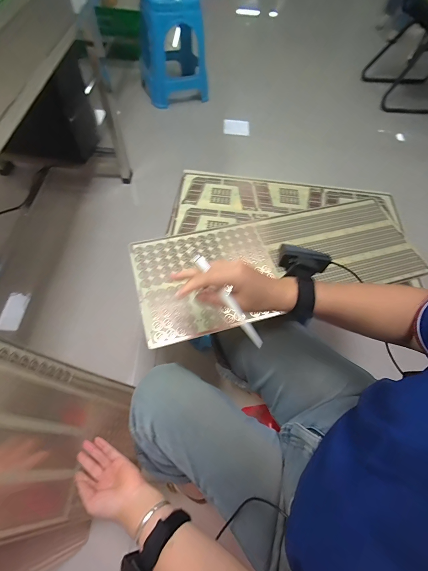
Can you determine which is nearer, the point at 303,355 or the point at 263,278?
the point at 263,278

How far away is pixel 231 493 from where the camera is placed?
40.7 centimetres

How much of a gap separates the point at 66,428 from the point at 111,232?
1032 millimetres

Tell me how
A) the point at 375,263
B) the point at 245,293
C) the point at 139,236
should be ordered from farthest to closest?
the point at 139,236 > the point at 375,263 > the point at 245,293

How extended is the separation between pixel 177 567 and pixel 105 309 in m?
1.225

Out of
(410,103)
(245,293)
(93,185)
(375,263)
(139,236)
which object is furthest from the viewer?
(410,103)

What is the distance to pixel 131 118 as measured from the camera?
60.41 inches

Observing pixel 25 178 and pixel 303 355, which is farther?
pixel 25 178

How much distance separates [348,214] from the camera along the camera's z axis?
63.5 cm

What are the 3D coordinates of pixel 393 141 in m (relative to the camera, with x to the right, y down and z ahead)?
(1.368, -1.099, 2.112)

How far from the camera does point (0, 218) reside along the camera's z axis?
109.6 cm

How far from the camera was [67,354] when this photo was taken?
1.268m

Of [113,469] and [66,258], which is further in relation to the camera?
[66,258]

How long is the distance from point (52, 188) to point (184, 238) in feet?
3.056

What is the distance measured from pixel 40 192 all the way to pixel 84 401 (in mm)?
981

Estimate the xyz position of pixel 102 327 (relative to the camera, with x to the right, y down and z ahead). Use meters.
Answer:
(-0.563, 0.212, 1.399)

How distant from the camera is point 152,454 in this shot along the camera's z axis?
0.462 meters

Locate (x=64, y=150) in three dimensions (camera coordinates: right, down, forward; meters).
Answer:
(-0.600, -0.540, 1.108)

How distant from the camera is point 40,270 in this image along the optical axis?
1231mm

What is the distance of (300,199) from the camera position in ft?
2.143

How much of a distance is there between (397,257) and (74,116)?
44.70 inches

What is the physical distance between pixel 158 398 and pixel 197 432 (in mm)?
79

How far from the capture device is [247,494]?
0.398m
